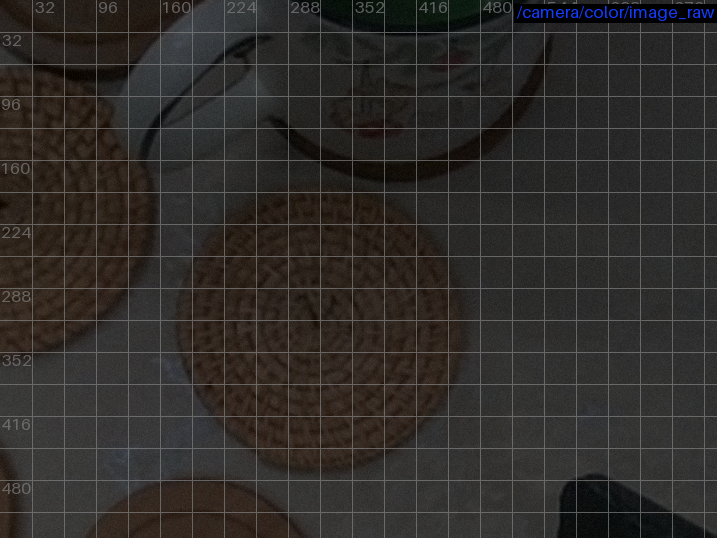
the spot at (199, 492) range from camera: 37 cm.
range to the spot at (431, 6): 39 cm.
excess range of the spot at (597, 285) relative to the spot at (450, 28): 11 cm.
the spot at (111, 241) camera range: 38 cm.
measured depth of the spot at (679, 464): 38 cm.
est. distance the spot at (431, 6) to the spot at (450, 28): 12 cm.
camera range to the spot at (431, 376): 38 cm.
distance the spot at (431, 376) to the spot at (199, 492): 9 cm.
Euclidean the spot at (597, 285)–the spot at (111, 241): 17 cm.
